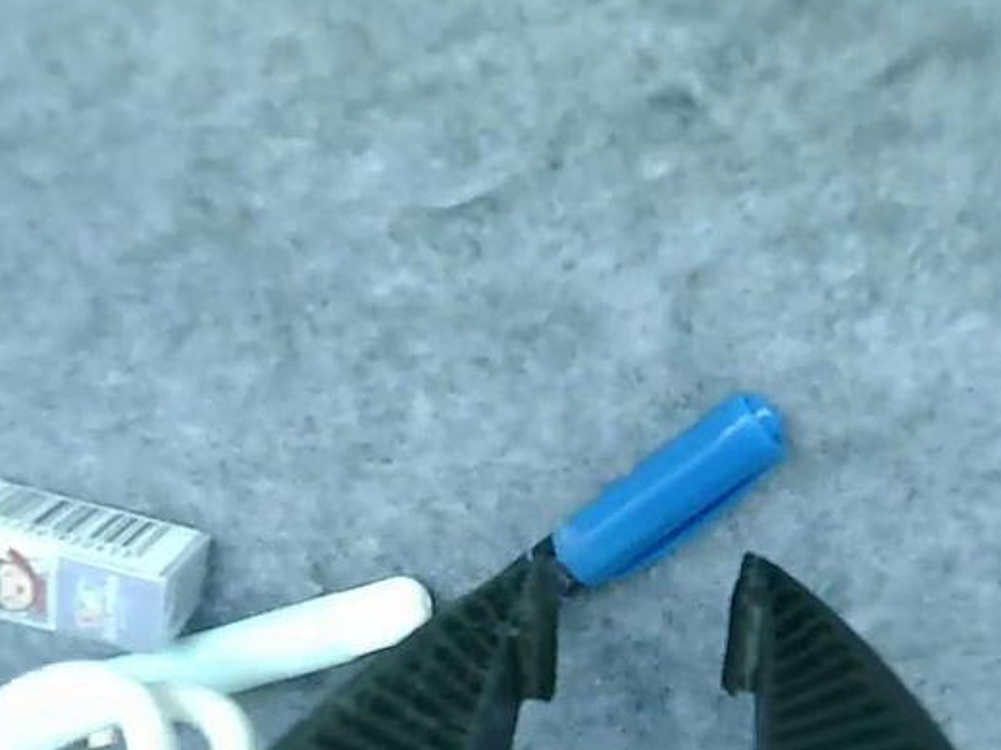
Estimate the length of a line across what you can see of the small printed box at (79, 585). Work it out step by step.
Real size ≈ 2.3 cm
Opposite edges: (68, 634), (98, 505)
Size in pixels = √((98 − 68)² + (634 − 505)²) = 132 px
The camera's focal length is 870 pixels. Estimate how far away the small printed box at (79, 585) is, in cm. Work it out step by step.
Depth = focal length × real size / size in pixels = 870 × 2.3 / 132 = 15.2 cm
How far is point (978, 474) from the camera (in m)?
0.146
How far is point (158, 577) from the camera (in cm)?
14.2
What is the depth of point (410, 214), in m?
0.139
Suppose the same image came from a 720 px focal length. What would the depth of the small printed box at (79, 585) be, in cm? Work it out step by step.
Depth = focal length × real size / size in pixels = 720 × 2.3 / 132 = 12.5 cm
